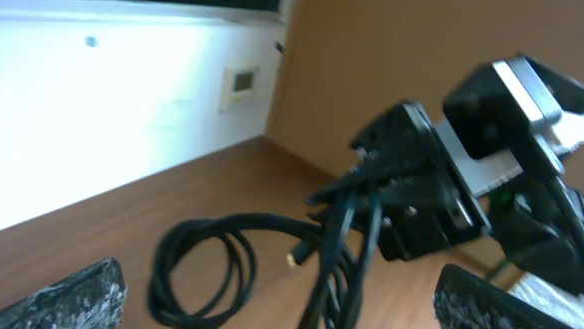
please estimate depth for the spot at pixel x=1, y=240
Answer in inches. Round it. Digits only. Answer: 22
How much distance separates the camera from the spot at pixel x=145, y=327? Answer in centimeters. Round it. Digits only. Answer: 50
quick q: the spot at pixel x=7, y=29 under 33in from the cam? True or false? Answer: True
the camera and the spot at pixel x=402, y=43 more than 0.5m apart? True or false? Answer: True
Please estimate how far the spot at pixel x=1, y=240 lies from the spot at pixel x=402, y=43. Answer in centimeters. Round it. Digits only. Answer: 95
